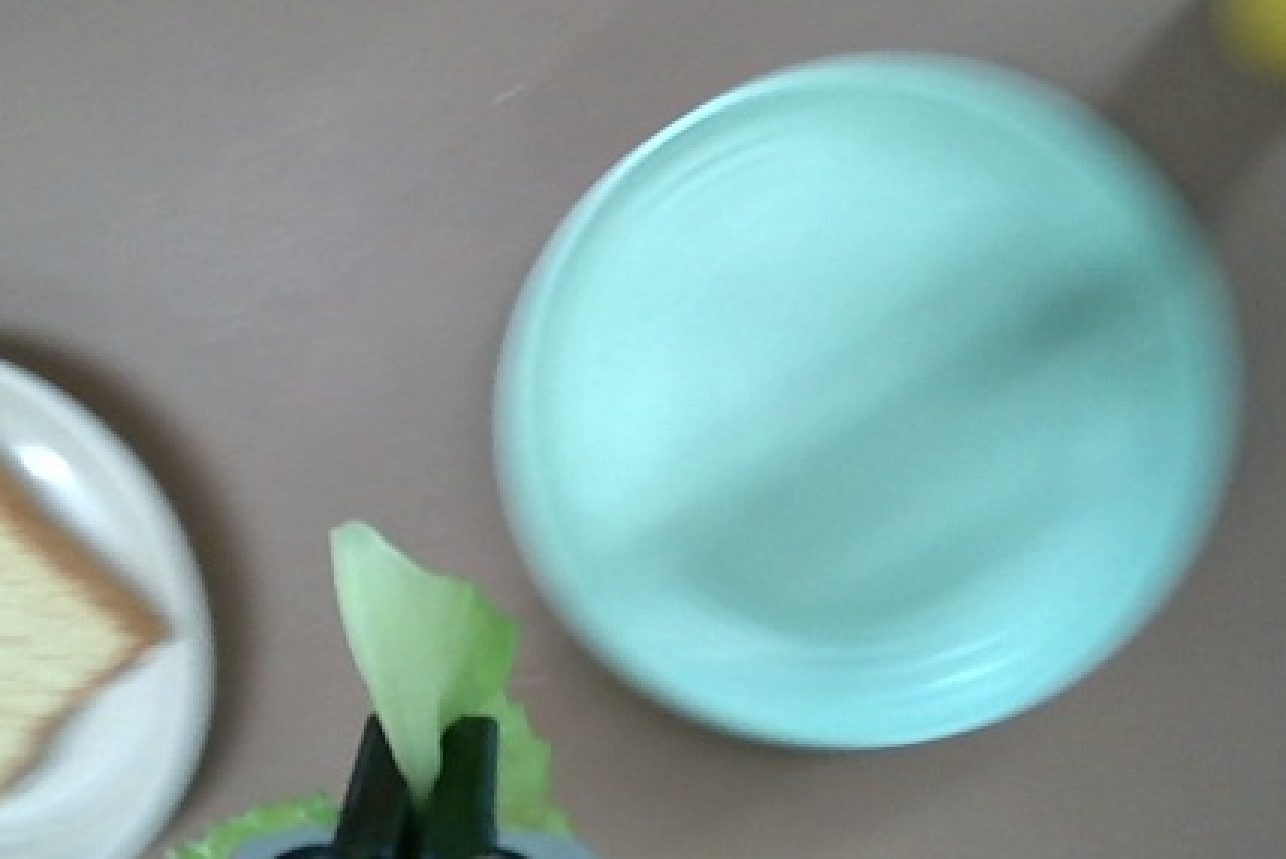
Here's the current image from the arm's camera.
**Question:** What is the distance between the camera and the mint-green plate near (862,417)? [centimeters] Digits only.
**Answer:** 34.9

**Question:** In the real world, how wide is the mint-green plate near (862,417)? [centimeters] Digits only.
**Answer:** 21.8

